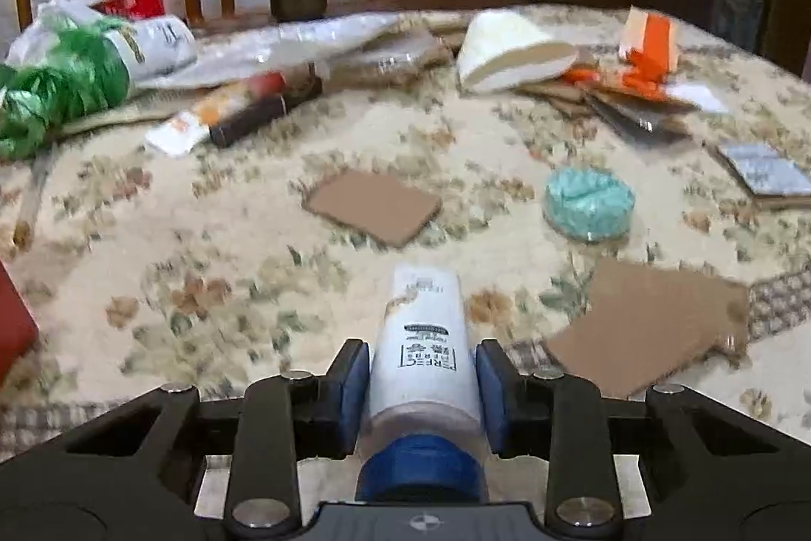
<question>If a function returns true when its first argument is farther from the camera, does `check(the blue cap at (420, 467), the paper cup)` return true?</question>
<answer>no</answer>
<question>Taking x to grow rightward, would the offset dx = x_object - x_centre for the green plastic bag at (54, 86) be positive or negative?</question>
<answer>negative</answer>
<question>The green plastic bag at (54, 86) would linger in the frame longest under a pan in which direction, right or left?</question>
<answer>left</answer>
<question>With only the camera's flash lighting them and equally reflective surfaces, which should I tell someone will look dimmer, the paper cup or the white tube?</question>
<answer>the paper cup</answer>
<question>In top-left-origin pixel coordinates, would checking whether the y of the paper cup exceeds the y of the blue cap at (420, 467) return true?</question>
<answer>no</answer>
